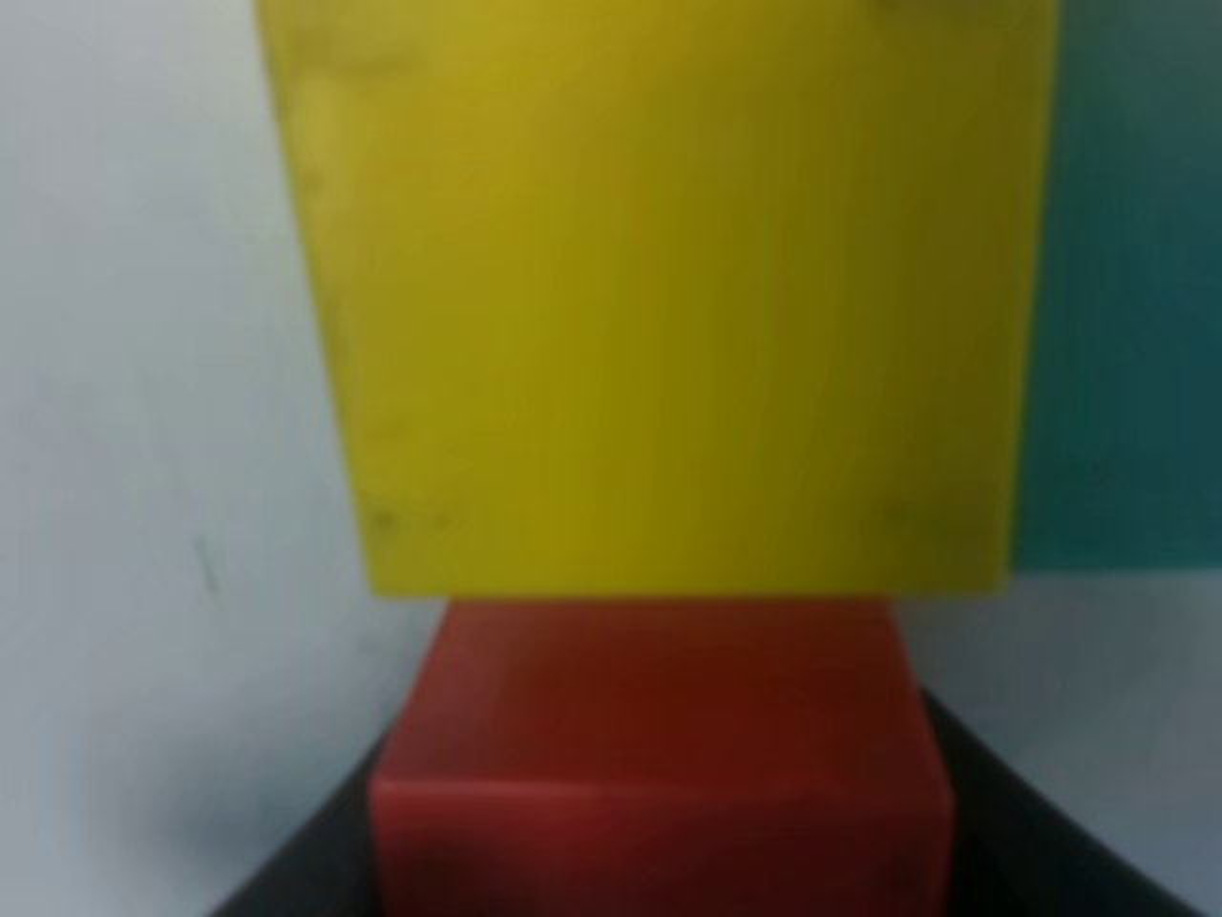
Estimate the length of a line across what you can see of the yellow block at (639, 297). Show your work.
Actual size ≈ 4.0 cm
Opposite edges: (317, 297), (1032, 297)
Size in pixels = 1032 − 317 = 715 px
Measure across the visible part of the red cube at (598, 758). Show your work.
Actual size ≈ 4.2 cm
Opposite edges: (382, 758), (938, 758)
Size in pixels = 938 − 382 = 556 px
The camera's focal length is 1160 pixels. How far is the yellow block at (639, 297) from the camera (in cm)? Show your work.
Distance = focal length × actual size / size in pixels = 1160 × 4.0 / 715 = 6.5 cm
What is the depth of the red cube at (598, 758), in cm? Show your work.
Distance = focal length × actual size / size in pixels = 1160 × 4.2 / 556 = 8.8 cm
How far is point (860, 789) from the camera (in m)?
0.083
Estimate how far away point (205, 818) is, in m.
0.093
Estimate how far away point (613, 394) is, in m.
0.068
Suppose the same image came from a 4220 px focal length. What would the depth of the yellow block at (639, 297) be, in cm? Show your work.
Distance = focal length × actual size / size in pixels = 4220 × 4.0 / 715 = 23.6 cm
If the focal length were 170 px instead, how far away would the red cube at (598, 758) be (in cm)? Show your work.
Distance = focal length × actual size / size in pixels = 170 × 4.2 / 556 = 1.3 cm
